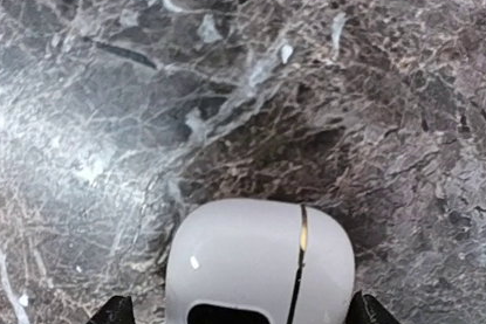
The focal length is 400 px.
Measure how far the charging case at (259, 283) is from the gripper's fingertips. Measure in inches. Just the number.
0.8
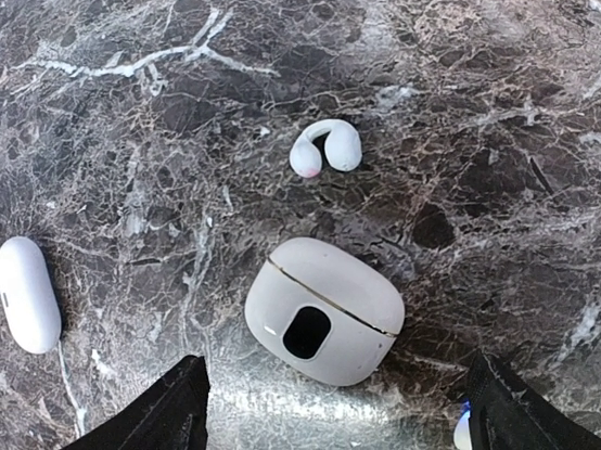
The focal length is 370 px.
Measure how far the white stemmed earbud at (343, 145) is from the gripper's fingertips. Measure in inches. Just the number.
3.2
